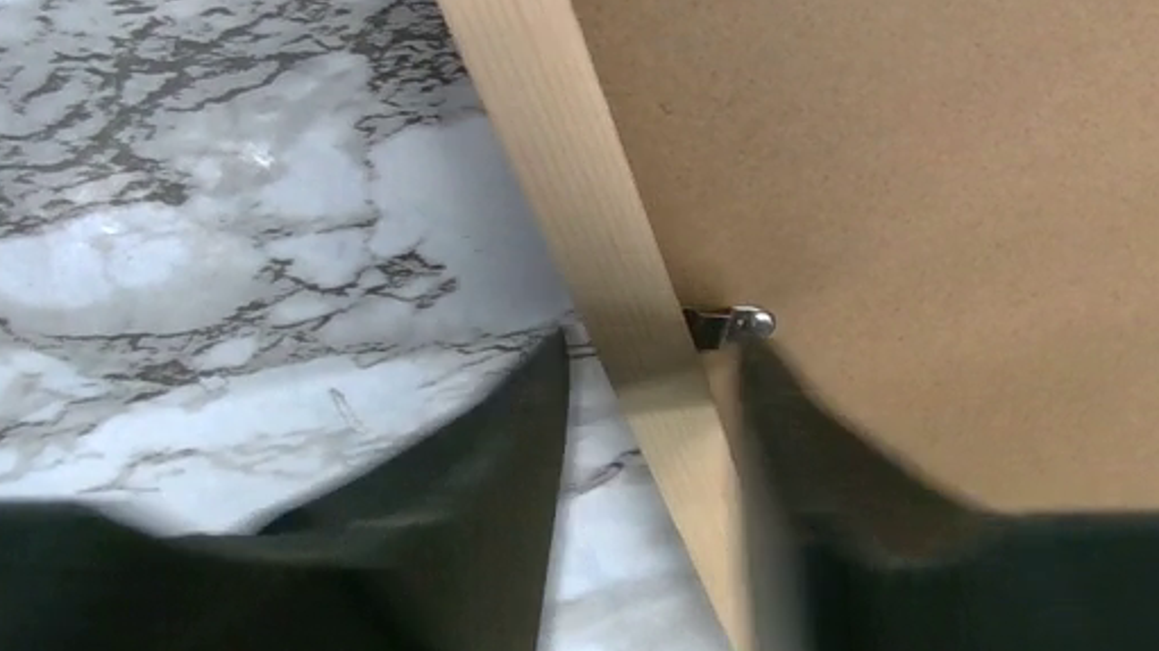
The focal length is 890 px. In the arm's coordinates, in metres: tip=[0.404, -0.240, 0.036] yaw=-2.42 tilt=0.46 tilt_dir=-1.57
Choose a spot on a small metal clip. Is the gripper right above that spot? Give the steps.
Small metal clip: pixel (715, 327)
Where the gripper would land: (659, 358)
Offset right in the image: about 0.010 m
Offset up in the image: about 0.004 m
Image right, in the arm's axes = (cos(yaw), sin(yaw)) = (cos(-2.42), sin(-2.42)) = (-0.751, -0.661)
Image up, in the arm's axes = (-sin(yaw), cos(yaw)) = (0.661, -0.751)
Move = offset right * image right + offset up * image up = 0.010 * (-0.751, -0.661) + 0.004 * (0.661, -0.751) = (-0.005, -0.010) m
Target = tip + move = (0.404, -0.240) + (-0.005, -0.010) = (0.399, -0.250) m
Length of the move = sqrt((-0.005)^2 + (-0.010)^2) = 0.011 m
Lined up (within 0.02 m)? 0.011 < 0.02, so yes
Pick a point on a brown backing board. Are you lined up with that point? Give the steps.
Brown backing board: pixel (996, 3)
Where the gripper would land: (659, 358)
Offset right in the image: about 0.057 m
Offset up in the image: about 0.055 m
Image right, in the arm's axes = (cos(yaw), sin(yaw)) = (cos(-2.42), sin(-2.42)) = (-0.751, -0.661)
Image up, in the arm's axes = (-sin(yaw), cos(yaw)) = (0.661, -0.751)
Move = offset right * image right + offset up * image up = 0.057 * (-0.751, -0.661) + 0.055 * (0.661, -0.751) = (-0.006, -0.079) m
Target = tip + move = (0.404, -0.240) + (-0.006, -0.079) = (0.398, -0.319) m
Length of the move = sqrt((-0.006)^2 + (-0.079)^2) = 0.079 m
Lined up (within 0.02 m)? 0.079 >= 0.02, so no
